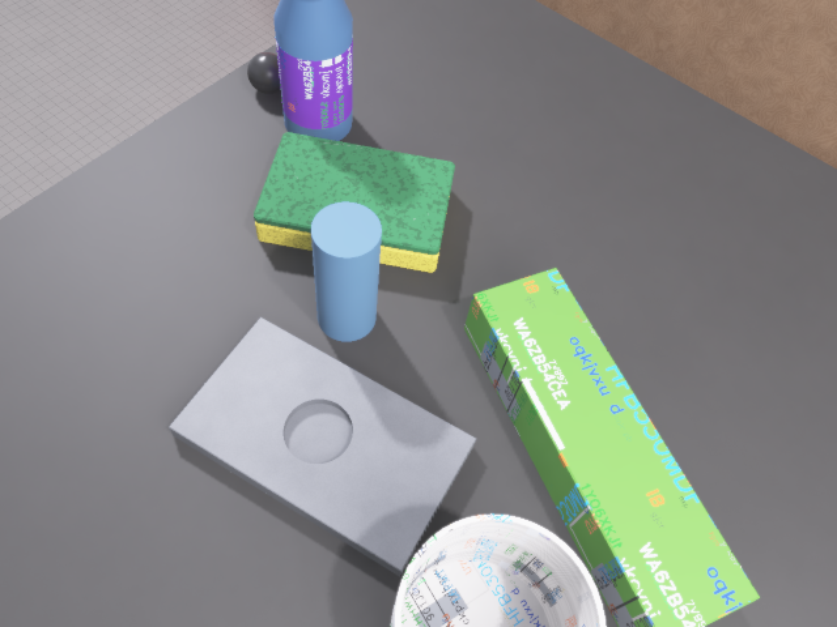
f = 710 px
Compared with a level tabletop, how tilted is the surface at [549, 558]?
90 degrees
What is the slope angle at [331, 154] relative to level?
0 degrees
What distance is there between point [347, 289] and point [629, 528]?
176 mm
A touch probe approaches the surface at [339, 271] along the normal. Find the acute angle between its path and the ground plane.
0 degrees
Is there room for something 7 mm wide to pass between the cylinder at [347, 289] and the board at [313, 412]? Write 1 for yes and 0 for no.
1
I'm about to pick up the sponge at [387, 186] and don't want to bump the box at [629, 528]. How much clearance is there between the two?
42 mm
